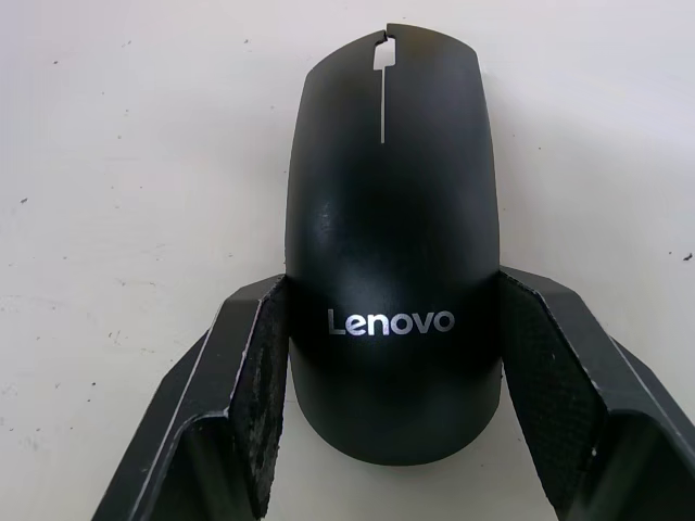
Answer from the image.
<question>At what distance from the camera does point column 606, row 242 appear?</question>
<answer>11.3 centimetres.</answer>
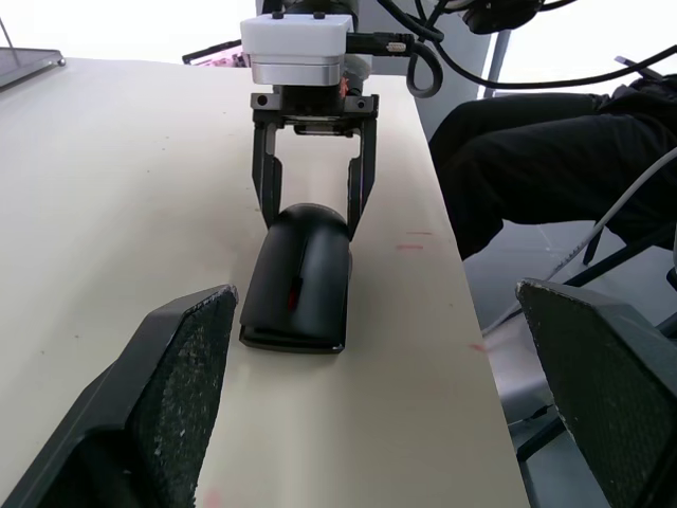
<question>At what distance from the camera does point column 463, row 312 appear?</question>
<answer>25.5 centimetres.</answer>
